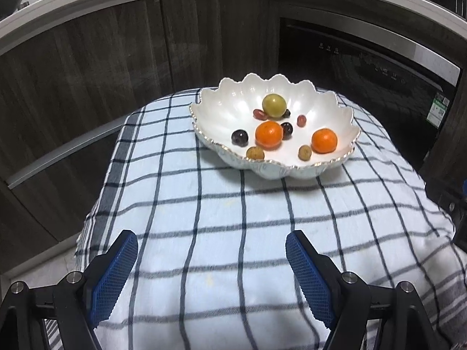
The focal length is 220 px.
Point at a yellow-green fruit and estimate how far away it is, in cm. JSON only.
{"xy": [273, 103], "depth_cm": 39.2}
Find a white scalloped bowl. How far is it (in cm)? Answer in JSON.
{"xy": [223, 109], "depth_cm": 41.4}
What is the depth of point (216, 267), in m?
0.230
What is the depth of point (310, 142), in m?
0.364
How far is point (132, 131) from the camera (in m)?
0.420
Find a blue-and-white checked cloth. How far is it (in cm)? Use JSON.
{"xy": [211, 315], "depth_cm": 19.1}
